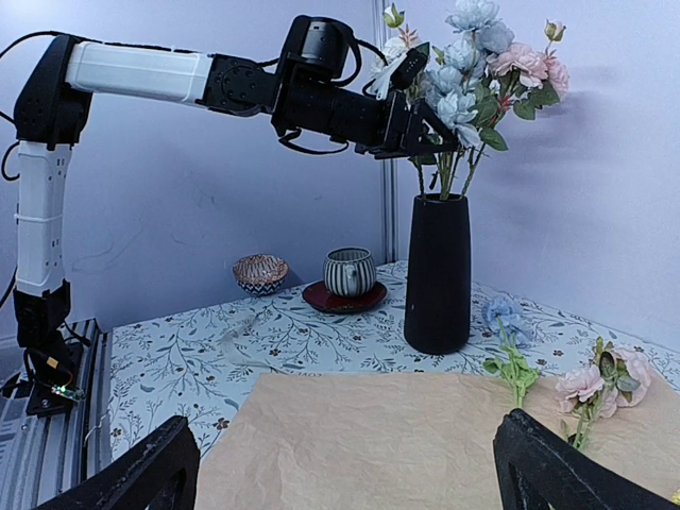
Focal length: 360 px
the black vase fingertip range = 15.0 inches
offset from gripper axis to the pale blue bloom at (473,15) = 5.9 inches right, then 7.5 inches up
forward gripper travel left to the pale blue bloom at (473,15) = 13.7 inches
